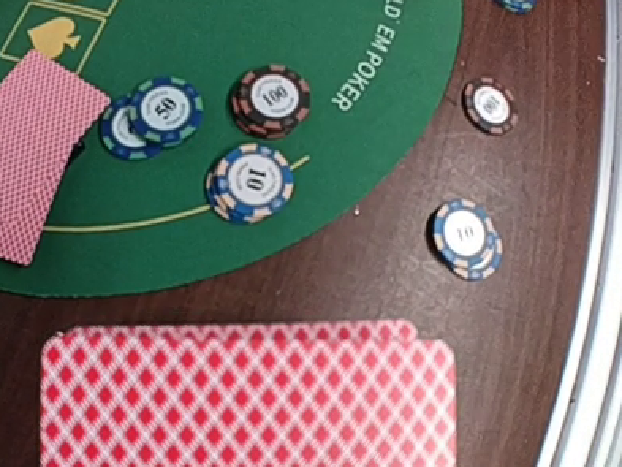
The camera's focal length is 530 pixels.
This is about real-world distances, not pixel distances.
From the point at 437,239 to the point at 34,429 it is 24.5 cm.
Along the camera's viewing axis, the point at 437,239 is 29.8 cm out.
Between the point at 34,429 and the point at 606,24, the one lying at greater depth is the point at 606,24.
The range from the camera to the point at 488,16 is 35.0 cm.
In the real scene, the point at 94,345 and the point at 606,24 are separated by 46.0 cm, point to point.
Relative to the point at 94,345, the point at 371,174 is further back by 23.3 cm.
